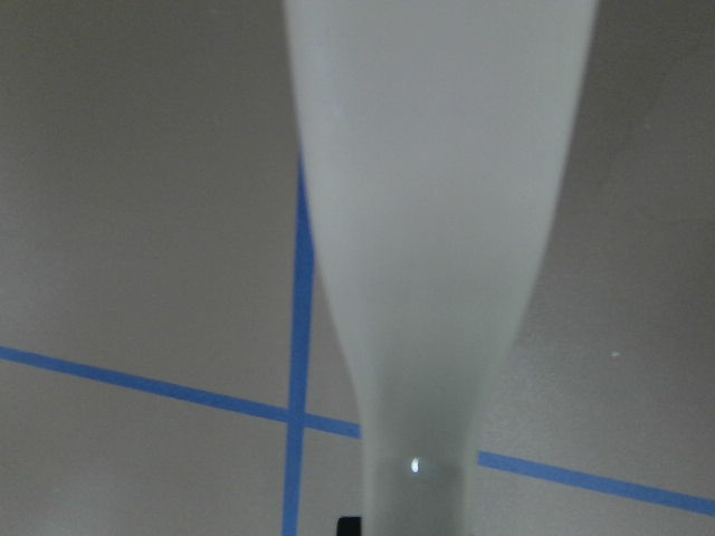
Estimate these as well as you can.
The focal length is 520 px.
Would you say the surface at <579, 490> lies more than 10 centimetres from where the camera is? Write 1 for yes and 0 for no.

1

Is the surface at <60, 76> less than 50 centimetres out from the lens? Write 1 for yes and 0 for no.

1

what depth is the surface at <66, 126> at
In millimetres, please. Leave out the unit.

240

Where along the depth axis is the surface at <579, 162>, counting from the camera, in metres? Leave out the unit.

0.197

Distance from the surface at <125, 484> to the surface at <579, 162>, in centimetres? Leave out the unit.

34.1

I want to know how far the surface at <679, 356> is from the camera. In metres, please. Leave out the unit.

0.222

